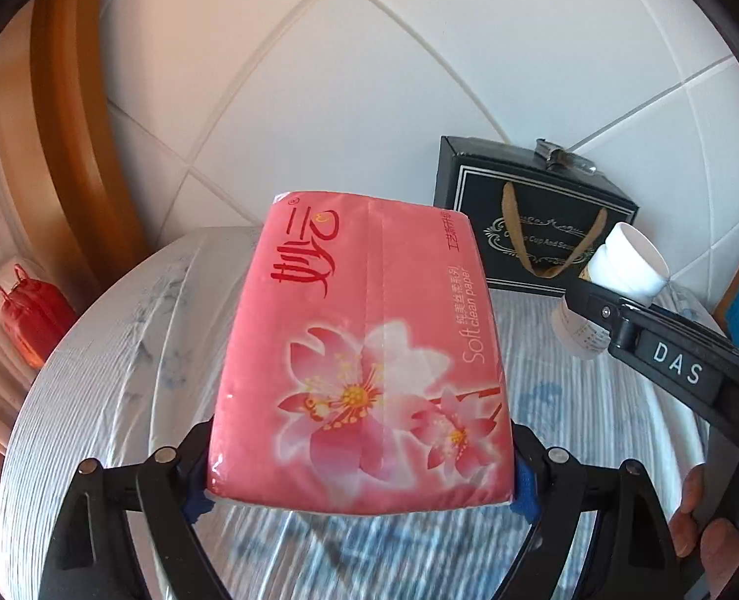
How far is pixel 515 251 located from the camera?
349mm

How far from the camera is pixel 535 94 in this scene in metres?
0.31

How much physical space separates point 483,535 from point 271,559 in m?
0.17

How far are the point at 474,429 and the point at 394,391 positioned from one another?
2.5 centimetres

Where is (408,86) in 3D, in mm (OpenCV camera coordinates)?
(56, -295, 340)

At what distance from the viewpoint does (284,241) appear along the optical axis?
0.10 meters

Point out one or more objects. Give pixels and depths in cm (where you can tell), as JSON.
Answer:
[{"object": "pink tissue pack", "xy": [365, 351], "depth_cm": 8.5}, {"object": "bottle", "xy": [621, 277]}, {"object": "white cloth-covered table", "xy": [113, 362], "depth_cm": 28.9}]

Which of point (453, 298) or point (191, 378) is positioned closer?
point (453, 298)

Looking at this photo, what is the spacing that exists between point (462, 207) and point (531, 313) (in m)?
0.17

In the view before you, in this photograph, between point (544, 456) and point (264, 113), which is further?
point (264, 113)

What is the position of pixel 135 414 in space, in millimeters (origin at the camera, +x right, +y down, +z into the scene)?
(-246, 119, 231)

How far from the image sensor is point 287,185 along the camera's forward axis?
18.26 inches

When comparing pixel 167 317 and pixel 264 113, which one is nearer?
pixel 167 317

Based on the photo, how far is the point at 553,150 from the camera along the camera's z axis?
301mm

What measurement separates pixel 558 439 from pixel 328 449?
283mm

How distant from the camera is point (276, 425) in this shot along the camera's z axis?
0.07 m

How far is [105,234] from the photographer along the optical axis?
414mm

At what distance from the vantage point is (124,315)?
1.152ft
